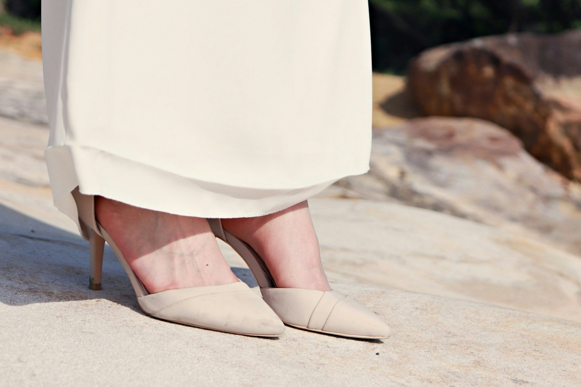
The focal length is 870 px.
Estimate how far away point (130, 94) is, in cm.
94.2
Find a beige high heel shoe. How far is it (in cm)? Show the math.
Pixel: (184, 300)
Edges: (83, 236), (278, 335)
Apparent size = sqrt((278 - 83)^2 + (335 - 236)^2) = 219 px
Real size ≈ 24.5 cm
Distance = focal length * real size / apparent size = 870 * 24.5 / 219 = 97.3 cm
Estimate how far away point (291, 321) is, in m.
1.020
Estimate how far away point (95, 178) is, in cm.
92.1
